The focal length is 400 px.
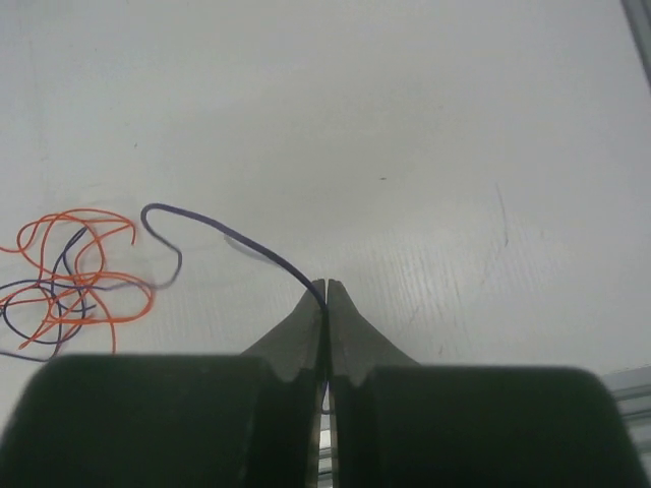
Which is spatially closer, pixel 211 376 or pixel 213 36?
pixel 211 376

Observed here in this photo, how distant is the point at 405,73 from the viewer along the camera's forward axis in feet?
1.074

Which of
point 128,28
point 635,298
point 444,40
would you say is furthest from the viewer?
point 128,28

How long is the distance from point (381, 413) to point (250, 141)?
0.321 meters

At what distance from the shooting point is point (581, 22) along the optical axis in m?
0.323

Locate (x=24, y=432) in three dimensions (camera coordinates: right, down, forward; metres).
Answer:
(-0.023, 0.014, 0.031)

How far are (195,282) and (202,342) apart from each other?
0.048m

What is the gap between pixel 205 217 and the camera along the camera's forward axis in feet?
1.065

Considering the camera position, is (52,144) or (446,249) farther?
(52,144)

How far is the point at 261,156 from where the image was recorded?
328 mm

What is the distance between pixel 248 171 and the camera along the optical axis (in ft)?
1.073

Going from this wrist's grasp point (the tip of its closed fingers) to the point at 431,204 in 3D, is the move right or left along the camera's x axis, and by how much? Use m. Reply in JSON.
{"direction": "right", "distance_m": 0.084}

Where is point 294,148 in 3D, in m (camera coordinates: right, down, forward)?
(-0.027, -0.083, 0.326)

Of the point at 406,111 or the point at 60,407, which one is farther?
the point at 406,111

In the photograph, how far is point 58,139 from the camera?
1.131ft

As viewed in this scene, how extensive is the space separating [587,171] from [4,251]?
482 millimetres

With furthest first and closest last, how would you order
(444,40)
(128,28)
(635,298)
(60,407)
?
(128,28) → (444,40) → (635,298) → (60,407)

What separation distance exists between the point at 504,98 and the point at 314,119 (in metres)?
0.154

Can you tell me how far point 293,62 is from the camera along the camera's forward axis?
337 mm

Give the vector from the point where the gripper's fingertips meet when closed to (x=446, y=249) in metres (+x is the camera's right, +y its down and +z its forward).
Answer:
(0.094, -0.017, 0.157)

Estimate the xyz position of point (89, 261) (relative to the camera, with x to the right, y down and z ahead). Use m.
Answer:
(-0.198, 0.010, 0.328)

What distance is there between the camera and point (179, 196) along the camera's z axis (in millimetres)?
329

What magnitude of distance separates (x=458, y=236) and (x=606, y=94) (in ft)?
0.545

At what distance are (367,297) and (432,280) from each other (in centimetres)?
5.2

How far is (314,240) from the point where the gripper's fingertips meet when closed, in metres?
0.168

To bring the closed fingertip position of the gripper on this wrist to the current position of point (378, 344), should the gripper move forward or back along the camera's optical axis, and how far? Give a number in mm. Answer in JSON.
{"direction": "back", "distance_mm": 60}

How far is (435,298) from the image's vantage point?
303 mm
